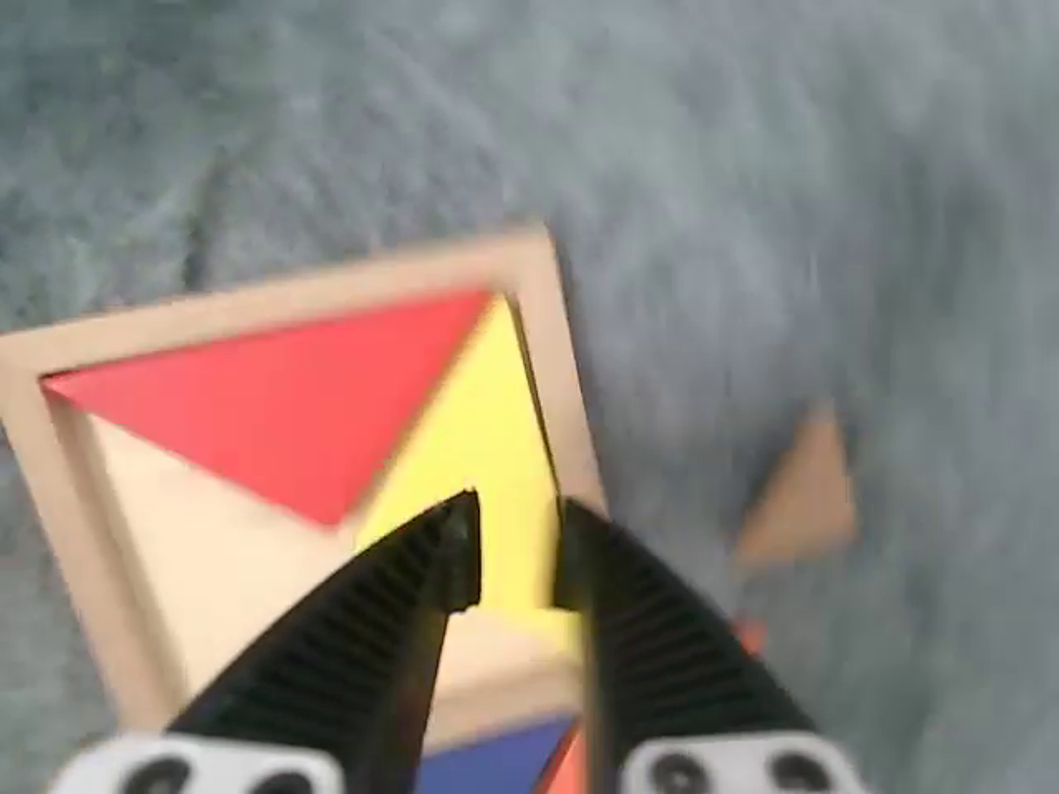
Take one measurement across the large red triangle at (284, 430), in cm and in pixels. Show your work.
Physical size ≈ 4.1 cm
Opposite edges: (265, 333), (301, 513)
Size in pixels = √((301 − 265)² + (513 − 333)²) = 184 px
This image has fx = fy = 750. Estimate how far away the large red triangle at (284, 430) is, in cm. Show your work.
Distance = focal length × physical size / size in pixels = 750 × 4.1 / 184 = 16.7 cm
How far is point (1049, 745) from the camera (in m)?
0.220
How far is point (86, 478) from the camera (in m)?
0.168
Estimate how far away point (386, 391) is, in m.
0.167
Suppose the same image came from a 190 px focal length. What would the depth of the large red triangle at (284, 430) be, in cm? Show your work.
Distance = focal length × physical size / size in pixels = 190 × 4.1 / 184 = 4.2 cm
